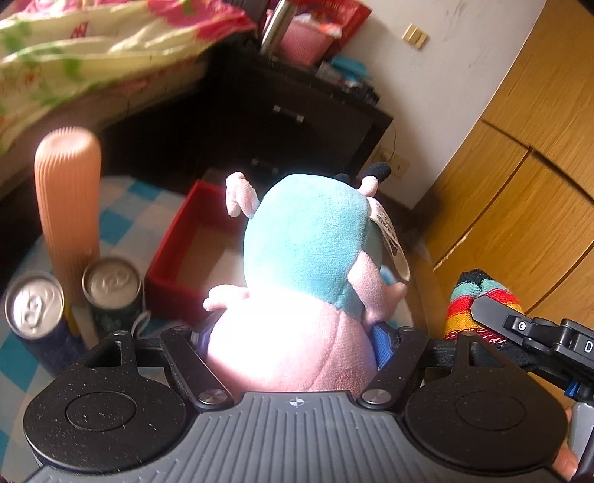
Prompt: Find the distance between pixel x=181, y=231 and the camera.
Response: ~0.324m

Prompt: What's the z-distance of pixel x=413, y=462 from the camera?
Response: ~0.039m

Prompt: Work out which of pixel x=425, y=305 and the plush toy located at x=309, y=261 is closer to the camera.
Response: the plush toy located at x=309, y=261

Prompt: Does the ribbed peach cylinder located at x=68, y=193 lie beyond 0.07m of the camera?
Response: yep

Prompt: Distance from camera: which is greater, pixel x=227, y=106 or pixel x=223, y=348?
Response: pixel x=227, y=106

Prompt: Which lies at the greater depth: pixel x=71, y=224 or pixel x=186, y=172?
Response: pixel x=186, y=172

